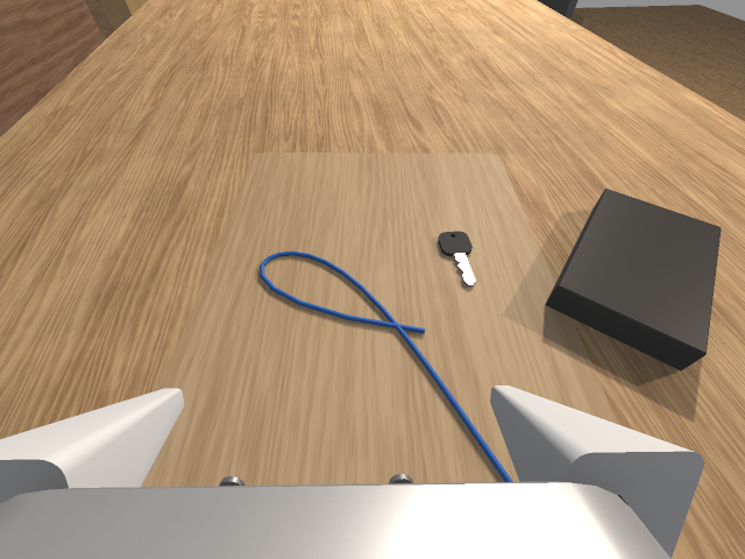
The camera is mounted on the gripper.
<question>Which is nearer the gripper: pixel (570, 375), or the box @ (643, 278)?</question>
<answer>pixel (570, 375)</answer>
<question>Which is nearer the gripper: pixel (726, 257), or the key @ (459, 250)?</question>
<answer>key @ (459, 250)</answer>
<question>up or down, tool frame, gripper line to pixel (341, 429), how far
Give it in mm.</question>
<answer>49 down</answer>
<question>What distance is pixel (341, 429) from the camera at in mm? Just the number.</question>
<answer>178</answer>
